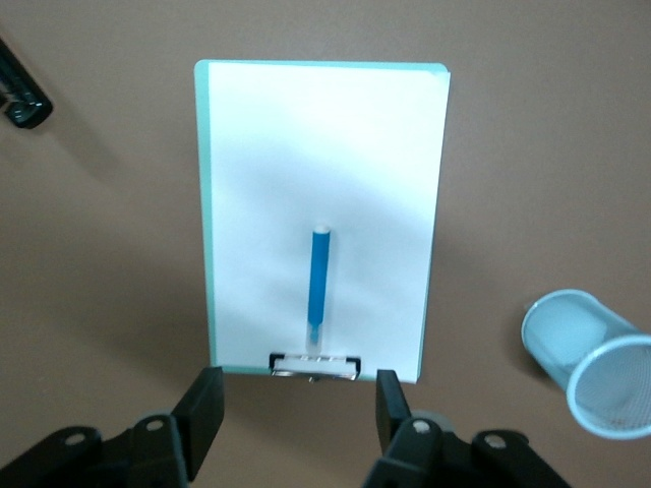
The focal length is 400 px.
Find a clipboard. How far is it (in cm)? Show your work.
Location: (310, 144)
Edge pixels: (317, 376), (322, 62)
Size in the image = √((322 - 317)² + (376 - 62)²) = 314 px
True size ≈ 30.4 cm
Distance = focal length × true size / size in the image = 400 × 30.4 / 314 = 38.7 cm
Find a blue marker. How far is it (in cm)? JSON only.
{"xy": [321, 233], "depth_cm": 36.8}
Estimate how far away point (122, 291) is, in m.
0.41
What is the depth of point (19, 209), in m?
0.39
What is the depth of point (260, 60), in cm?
34.4
